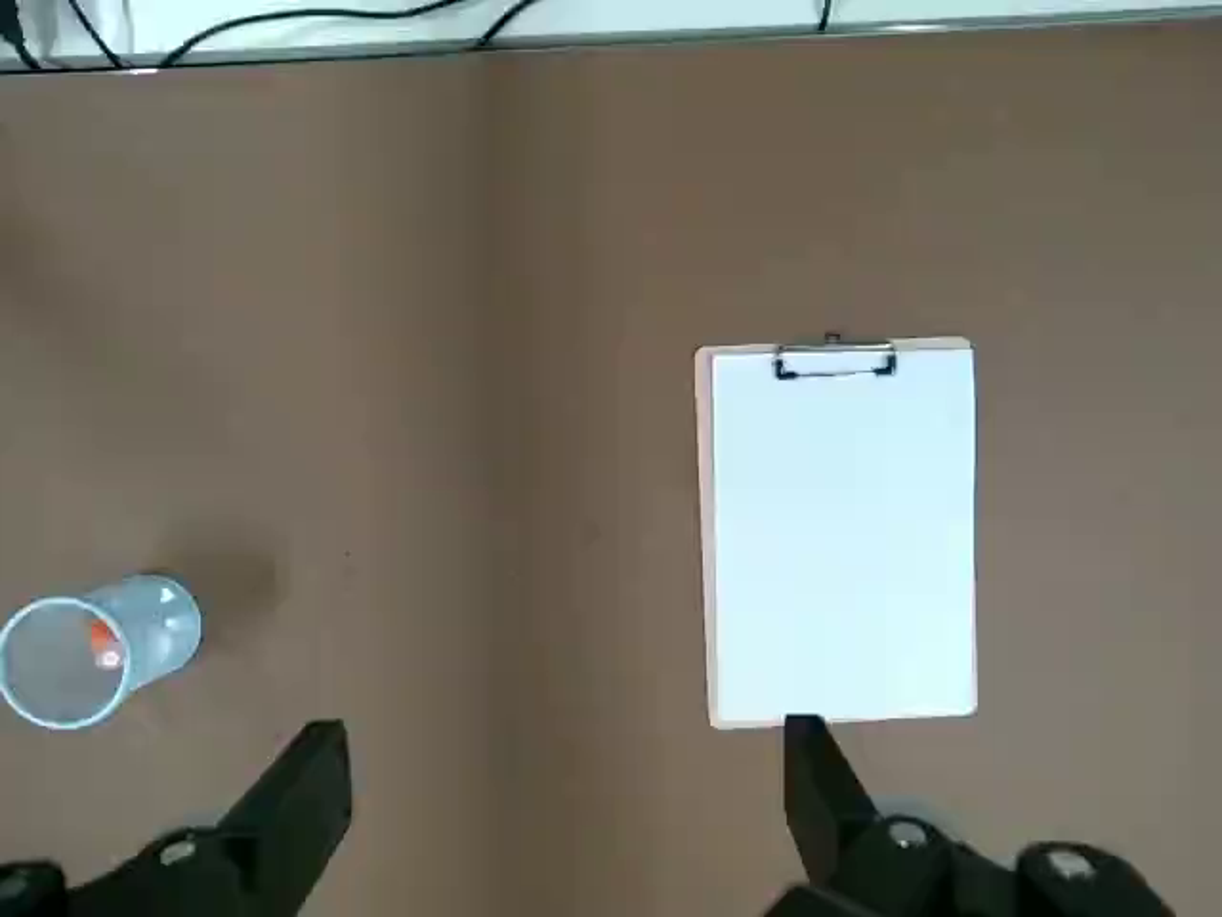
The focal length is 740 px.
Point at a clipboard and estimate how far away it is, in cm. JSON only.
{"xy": [837, 444], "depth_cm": 59.8}
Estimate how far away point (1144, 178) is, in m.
0.597
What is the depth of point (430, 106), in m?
0.583
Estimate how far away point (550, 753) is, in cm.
60.1
